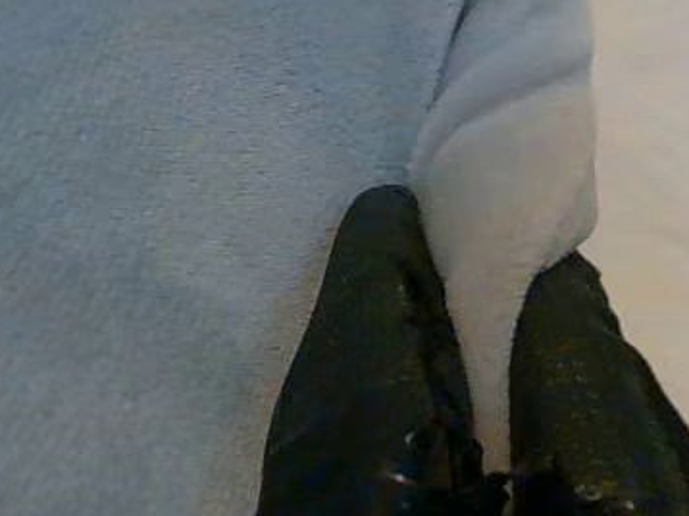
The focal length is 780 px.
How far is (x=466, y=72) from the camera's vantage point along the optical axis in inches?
3.89

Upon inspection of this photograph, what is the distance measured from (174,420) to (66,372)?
13 mm

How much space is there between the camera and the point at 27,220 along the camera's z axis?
9.0cm

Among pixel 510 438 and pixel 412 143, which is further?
pixel 412 143

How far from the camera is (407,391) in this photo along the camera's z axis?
64 millimetres

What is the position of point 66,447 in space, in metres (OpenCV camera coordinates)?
(-0.029, 0.020, 0.086)

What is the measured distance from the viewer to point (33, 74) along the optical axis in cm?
9.4

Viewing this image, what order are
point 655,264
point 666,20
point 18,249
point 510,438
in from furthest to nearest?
point 666,20 > point 655,264 > point 18,249 > point 510,438

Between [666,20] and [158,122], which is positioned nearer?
[158,122]

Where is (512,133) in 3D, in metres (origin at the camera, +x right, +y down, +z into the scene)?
(0.019, -0.014, 0.087)

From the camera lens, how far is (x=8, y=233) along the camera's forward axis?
0.294ft

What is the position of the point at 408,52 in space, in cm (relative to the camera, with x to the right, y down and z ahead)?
(0.9, -2.8, 10.4)

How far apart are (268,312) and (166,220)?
0.054 ft

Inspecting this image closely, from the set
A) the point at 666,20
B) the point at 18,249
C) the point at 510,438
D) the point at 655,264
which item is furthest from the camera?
the point at 666,20

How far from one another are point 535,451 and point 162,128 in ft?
0.198

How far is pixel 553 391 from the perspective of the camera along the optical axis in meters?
0.063

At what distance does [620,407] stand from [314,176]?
0.167ft

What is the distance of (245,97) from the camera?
0.102 meters

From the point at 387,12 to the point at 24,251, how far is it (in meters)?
0.055

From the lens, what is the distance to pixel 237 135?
3.94 inches

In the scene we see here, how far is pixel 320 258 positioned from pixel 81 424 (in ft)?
0.103

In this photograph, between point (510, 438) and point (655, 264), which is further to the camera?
point (655, 264)

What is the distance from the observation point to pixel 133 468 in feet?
0.284
